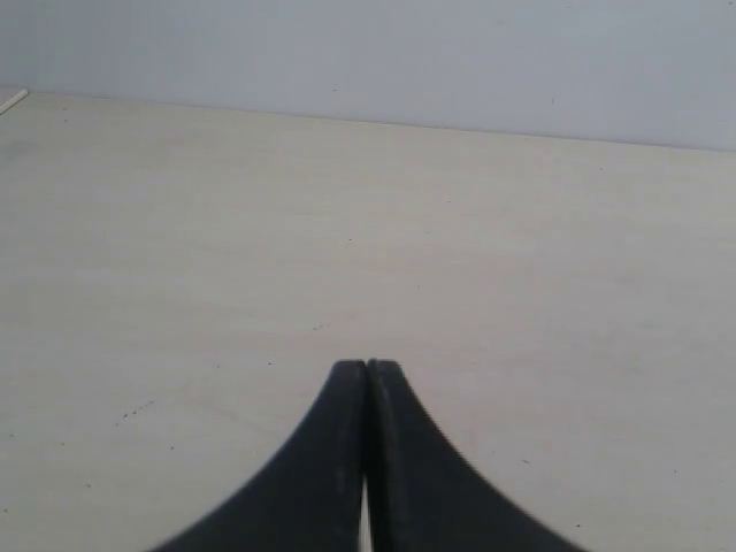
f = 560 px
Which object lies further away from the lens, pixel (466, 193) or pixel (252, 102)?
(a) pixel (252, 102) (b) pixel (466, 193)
a
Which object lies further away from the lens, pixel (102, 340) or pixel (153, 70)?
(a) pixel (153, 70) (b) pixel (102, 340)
a
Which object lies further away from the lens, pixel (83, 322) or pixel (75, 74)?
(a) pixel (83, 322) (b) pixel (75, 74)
b
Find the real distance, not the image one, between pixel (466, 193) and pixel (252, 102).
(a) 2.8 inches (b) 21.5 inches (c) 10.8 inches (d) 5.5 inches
c
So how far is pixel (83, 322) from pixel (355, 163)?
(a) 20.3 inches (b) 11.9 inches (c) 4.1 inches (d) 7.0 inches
b
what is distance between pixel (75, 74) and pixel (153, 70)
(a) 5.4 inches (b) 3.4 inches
b
